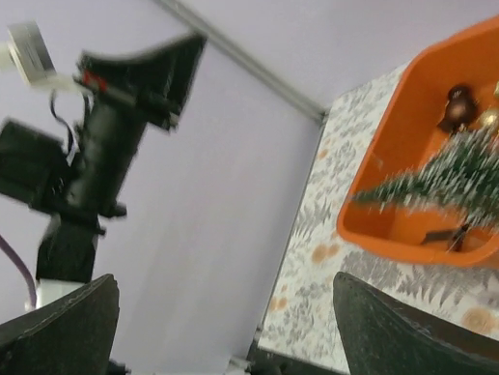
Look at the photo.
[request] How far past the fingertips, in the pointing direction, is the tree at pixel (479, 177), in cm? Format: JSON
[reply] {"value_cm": 6.4}
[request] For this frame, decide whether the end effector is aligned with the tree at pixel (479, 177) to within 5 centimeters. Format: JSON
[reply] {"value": false}
